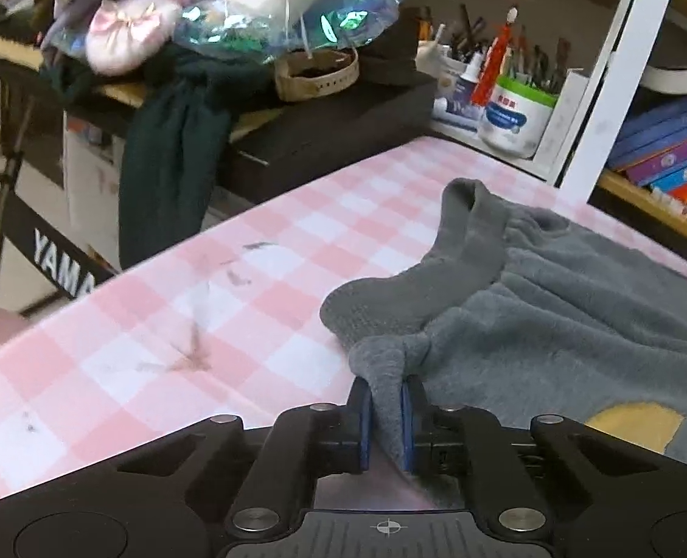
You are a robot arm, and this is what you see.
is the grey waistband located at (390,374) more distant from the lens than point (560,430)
yes
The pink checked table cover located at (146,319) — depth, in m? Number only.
0.179
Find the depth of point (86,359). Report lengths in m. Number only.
0.153
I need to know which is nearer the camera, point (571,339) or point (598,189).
point (571,339)
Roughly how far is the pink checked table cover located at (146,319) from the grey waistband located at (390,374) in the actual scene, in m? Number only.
0.104
